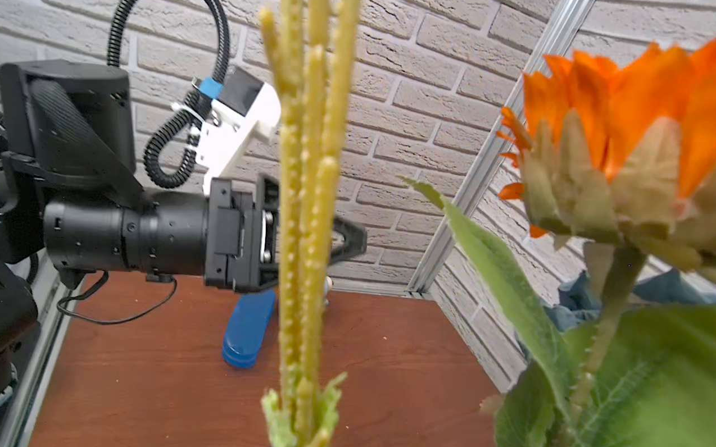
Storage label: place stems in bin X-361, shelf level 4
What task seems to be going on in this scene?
A robot seems to be handling or arranging artificial flowers.
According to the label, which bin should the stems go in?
Bin X-361
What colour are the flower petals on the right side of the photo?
The petals are orange.
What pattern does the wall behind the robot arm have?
A brick pattern
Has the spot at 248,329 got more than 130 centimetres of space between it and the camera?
no
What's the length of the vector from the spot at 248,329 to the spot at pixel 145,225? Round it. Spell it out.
thirty-four centimetres
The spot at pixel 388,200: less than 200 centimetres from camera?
yes
